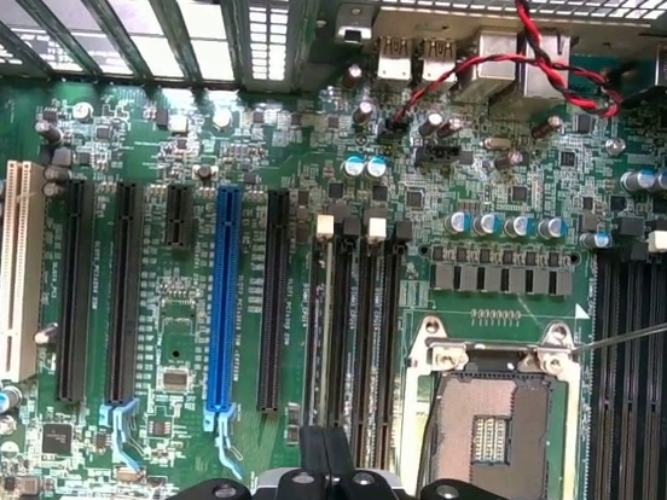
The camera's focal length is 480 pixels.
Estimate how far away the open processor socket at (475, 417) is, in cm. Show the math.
Real size ≈ 7.8 cm
Edges: (402, 414), (578, 423)
Apparent size = √((578 − 402)² + (423 − 414)²) = 176 px
Depth = focal length × real size / apparent size = 480 × 7.8 / 176 = 21.3 cm
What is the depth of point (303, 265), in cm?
20.1
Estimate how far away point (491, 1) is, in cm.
16.1
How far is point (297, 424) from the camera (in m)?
0.201
